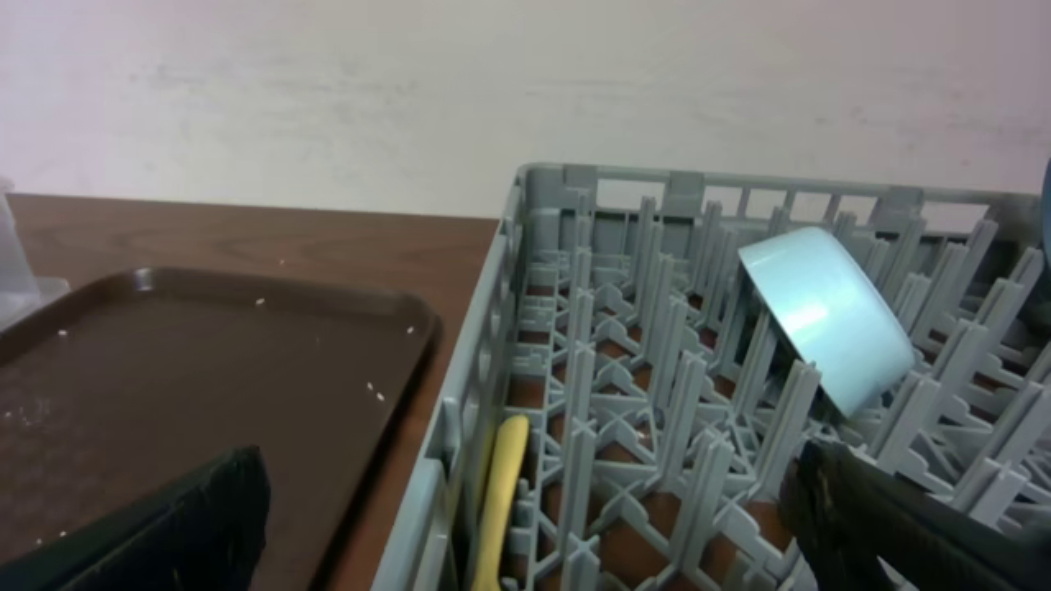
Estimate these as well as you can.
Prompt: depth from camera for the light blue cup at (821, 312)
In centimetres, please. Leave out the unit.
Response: 28.0

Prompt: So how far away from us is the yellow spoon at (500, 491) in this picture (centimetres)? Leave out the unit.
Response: 26.1

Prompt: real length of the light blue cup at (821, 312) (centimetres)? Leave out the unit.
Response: 10.4

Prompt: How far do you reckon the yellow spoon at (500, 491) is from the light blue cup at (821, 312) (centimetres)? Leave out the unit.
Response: 19.1

